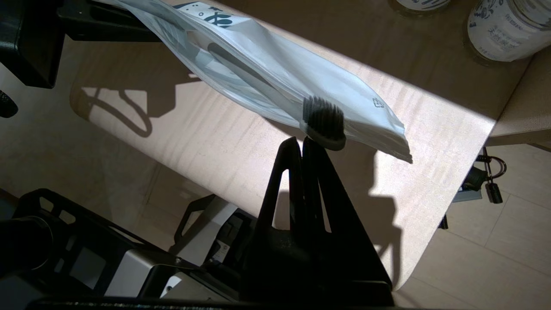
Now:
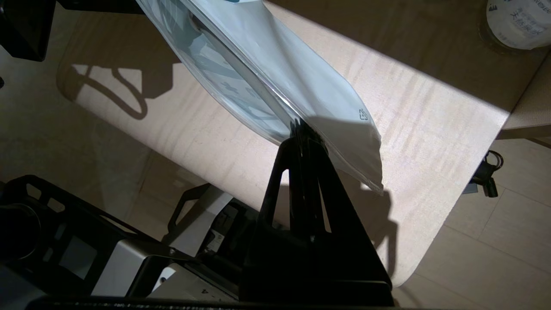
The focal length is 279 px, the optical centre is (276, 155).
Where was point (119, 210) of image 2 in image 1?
[126, 222]
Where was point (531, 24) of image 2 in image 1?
[506, 40]
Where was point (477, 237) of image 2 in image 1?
[484, 244]
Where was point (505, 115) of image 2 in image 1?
[491, 123]
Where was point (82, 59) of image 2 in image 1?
[91, 83]
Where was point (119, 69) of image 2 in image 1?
[126, 91]
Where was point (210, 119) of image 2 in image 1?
[213, 132]
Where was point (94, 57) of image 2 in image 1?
[102, 80]
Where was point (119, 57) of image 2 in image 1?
[126, 80]
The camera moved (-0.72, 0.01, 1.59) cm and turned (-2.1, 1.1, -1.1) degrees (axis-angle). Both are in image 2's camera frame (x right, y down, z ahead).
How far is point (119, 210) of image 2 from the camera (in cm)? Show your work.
Match in image 1: (126, 222)
Lens distortion: small
Corrected for the turn = (126, 222) rotated by (2.1, -1.1, 1.1) degrees = (119, 209)
Disparity in y = 209 - 210 = -1 px, too small to triangulate
Estimated depth: about 126.2 cm
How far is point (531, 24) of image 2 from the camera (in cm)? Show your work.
Match in image 1: (506, 40)
Lens distortion: small
Corrected for the turn = (506, 40) rotated by (2.1, -1.1, 1.1) degrees = (503, 34)
Disparity in x = 503 - 531 = -28 px
Pixels from centre = 503 - 276 = 227 px
Depth = (focal length * move right - pixels from centre * move ahead) / disparity = (279 * (-0.72) - 227 * 1.59) / (-28) = (-200.88 - 360.93) / (-28) = -561.81 / (-28) = 20.1 cm
